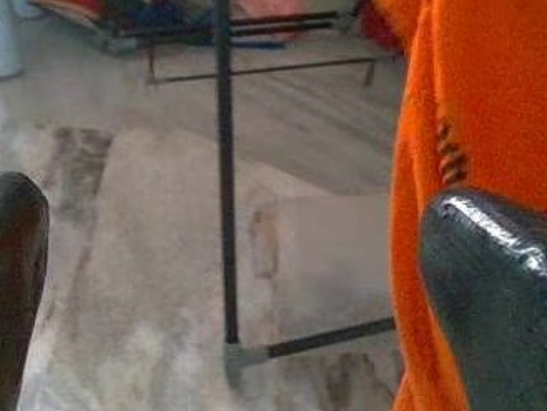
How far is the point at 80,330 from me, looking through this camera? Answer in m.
0.866 meters or so.

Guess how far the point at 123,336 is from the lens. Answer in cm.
The point at 123,336 sits about 86.9 centimeters away.

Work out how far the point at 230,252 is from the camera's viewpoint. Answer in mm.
Roughly 769 millimeters.

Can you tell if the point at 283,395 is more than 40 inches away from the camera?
no

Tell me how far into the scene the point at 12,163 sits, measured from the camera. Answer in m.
1.056 meters from the camera.

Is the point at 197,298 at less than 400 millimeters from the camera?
no

